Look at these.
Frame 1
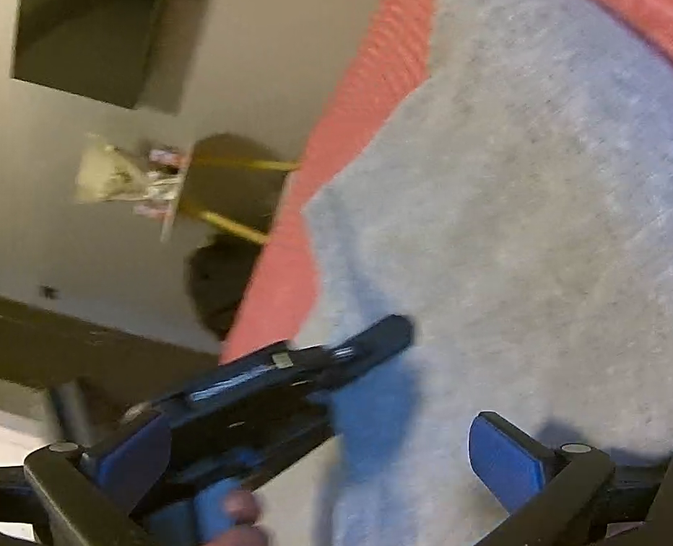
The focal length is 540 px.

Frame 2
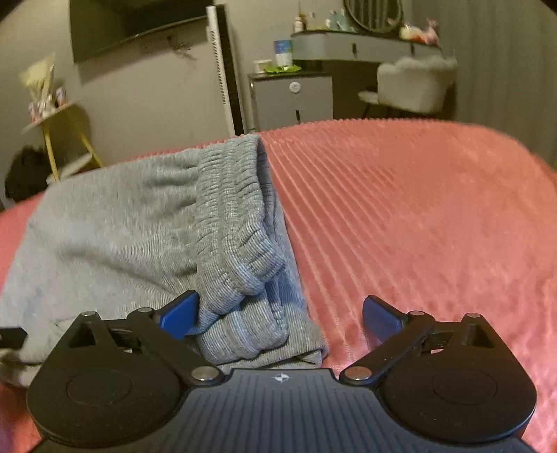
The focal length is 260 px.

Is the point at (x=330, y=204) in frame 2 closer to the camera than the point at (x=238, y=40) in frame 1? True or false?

True.

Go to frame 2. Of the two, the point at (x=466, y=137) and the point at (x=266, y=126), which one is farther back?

The point at (x=266, y=126).

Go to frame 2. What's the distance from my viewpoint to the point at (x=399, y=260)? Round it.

0.2 meters.

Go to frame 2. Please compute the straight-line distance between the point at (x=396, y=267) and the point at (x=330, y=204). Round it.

0.1 meters.

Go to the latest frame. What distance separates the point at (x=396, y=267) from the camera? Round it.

0.2 meters.

